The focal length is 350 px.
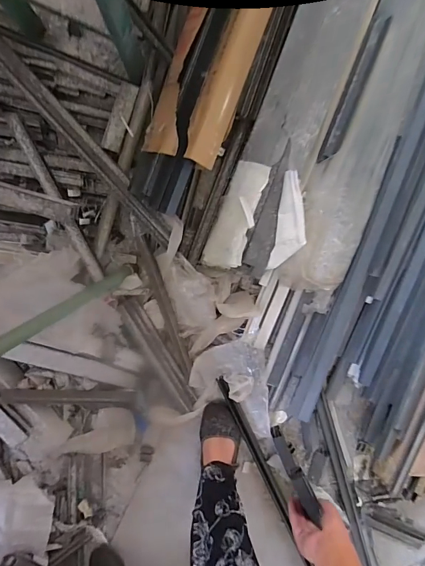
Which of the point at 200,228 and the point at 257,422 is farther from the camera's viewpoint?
the point at 257,422

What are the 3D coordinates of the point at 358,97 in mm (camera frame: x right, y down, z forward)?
(299, -380, 722)

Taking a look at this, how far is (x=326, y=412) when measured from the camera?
0.87m

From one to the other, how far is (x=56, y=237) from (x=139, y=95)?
337 millimetres

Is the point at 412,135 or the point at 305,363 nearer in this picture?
the point at 412,135

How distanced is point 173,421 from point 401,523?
2.175ft

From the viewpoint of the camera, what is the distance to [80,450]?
839mm

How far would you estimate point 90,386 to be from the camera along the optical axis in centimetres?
80.4

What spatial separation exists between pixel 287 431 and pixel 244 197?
0.60 m

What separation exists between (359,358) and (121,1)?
81.4cm

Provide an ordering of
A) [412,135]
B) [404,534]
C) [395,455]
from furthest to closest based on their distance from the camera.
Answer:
[404,534], [395,455], [412,135]

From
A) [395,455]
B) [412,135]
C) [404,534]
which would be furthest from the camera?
[404,534]

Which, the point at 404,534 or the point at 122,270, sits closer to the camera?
the point at 122,270

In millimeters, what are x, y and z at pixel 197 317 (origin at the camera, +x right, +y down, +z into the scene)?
(-33, 78, 797)

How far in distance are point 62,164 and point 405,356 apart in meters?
0.86

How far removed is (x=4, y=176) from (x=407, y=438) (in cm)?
106.1

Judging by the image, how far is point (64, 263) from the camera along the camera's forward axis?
0.71 metres

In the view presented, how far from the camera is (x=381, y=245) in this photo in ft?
2.48

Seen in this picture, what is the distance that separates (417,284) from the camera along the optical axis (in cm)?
78.5

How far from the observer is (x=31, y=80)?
0.68 m

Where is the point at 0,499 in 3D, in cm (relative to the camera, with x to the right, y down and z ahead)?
(-47.4, 48.4, 79.1)

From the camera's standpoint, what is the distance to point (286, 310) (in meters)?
0.82

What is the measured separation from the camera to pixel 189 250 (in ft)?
2.63
